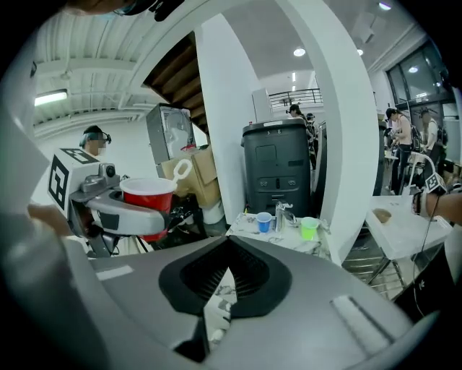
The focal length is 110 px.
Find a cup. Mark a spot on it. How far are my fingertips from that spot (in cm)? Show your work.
Where the fingertips would meet: pixel (223, 233), depth ≈ 10.7 cm
Cup: pixel (263, 217), depth ≈ 49.3 cm
Ahead = object depth - fingertip depth = 49.3 - 10.7 = 38.6 cm
Right of the fingertips ≈ 16.8 cm
Down from the fingertips ≈ 11.5 cm
Distance = √(ahead² + right² + down²) = √(38.6² + 16.8² + 11.5²) = 43.6 cm
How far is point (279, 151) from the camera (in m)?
0.769
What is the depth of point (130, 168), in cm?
224.4
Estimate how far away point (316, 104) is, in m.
3.243
